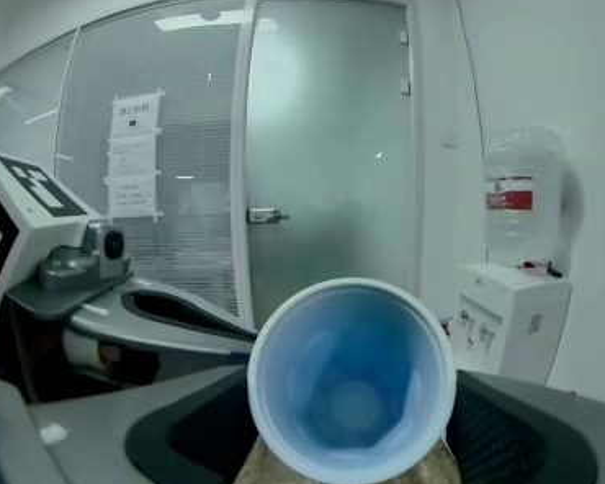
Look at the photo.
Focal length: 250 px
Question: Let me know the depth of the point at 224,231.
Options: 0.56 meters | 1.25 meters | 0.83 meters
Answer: 1.25 meters

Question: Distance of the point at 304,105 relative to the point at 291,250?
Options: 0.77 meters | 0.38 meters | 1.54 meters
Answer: 0.77 meters

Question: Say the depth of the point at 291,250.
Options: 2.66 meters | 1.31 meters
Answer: 1.31 meters

